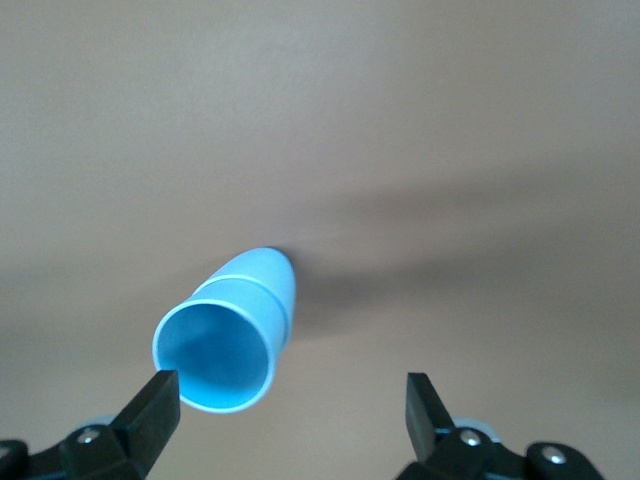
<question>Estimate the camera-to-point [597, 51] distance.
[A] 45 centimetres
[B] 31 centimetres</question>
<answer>B</answer>
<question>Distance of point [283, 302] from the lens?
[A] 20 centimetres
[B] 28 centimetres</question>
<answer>B</answer>
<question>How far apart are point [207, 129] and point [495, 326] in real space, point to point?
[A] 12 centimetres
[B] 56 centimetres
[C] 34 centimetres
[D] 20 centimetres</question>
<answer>C</answer>
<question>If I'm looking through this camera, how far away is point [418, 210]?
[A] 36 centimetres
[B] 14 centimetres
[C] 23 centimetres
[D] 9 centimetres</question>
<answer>A</answer>
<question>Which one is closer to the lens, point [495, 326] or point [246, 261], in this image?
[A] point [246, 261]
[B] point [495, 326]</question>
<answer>A</answer>
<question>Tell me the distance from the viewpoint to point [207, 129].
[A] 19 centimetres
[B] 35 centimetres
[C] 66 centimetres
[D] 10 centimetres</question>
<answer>B</answer>
